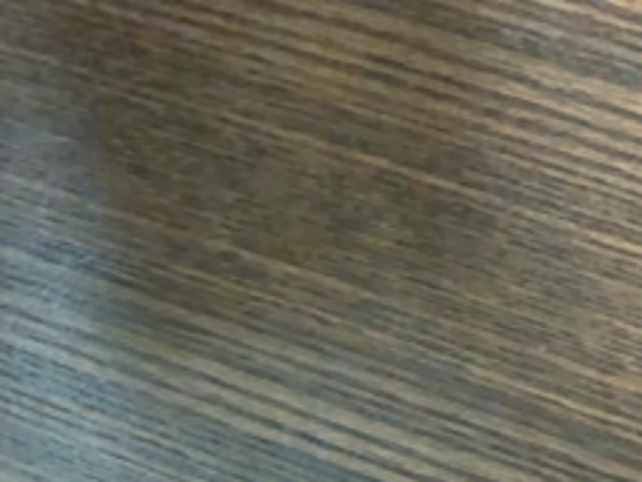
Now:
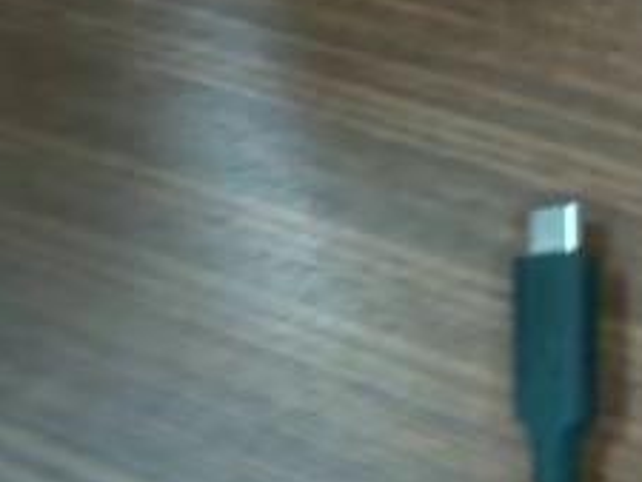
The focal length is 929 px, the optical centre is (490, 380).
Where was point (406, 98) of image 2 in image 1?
[284, 384]
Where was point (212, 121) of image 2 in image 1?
[35, 395]
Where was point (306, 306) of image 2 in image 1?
out of view
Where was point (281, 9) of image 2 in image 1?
[128, 261]
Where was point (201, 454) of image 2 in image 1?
out of view
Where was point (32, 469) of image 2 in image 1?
out of view
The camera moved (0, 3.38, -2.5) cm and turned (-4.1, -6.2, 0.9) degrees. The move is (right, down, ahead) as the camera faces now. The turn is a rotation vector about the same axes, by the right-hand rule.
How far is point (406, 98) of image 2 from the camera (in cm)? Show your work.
Same point in image 1: (284, 384)
Lens distortion: small
Without the rotation = (284, 384) rotated by (4.1, 6.2, -0.9) degrees = (387, 320)
Shift in y = 320 - 98 = 222 px
Pixels from centre = 320 - 380 = -60 px
Depth = (focal length · move down - pixels from centre · move ahead) / shift = (929 · 3.38 - (-60) · (-2.5)) / 222 = (3140.02 - 150) / 222 = 2990.02 / 222 = 13.5 cm
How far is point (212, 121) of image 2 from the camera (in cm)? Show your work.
Same point in image 1: (35, 395)
Lens distortion: small
Without the rotation = (35, 395) rotated by (4.1, 6.2, -0.9) degrees = (153, 335)
Shift in y = 335 - 121 = 214 px
Pixels from centre = 335 - 380 = -45 px
Depth = (focal length · move down - pixels from centre · move ahead) / shift = (929 · 3.38 - (-45) · (-2.5)) / 214 = (3140.02 - 112.5) / 214 = 3027.52 / 214 = 14.1 cm
